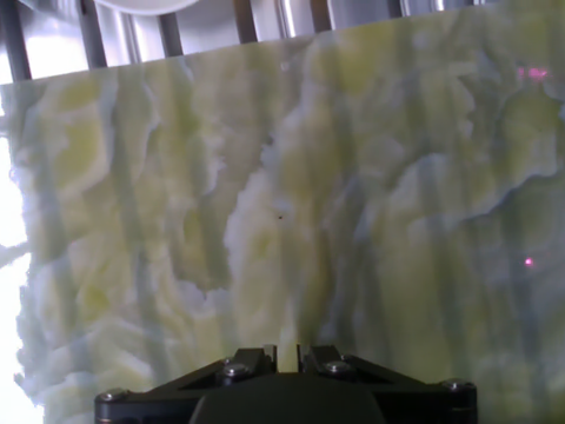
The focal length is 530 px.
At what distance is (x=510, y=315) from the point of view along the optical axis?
0.942 feet

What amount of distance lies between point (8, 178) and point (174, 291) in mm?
105

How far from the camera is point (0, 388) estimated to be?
291 mm

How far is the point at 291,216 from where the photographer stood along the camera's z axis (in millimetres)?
284

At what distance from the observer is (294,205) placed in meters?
0.284

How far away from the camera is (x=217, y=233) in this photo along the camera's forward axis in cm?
28.5

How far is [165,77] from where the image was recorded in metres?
0.280

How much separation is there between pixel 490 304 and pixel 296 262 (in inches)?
4.25

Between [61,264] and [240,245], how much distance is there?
9.5 centimetres

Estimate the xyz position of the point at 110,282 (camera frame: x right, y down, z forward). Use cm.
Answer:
(-9.2, 3.7, 28.7)

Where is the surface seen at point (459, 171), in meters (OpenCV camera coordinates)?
(0.095, -0.022, 0.283)

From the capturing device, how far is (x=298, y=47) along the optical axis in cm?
27.9

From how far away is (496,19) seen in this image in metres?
0.279

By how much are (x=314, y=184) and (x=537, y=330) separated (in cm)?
14.5

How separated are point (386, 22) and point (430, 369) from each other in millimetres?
187

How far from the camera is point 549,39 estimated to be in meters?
0.279

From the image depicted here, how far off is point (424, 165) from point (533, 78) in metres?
0.074

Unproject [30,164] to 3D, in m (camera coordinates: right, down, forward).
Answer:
(-0.132, -0.025, 0.283)
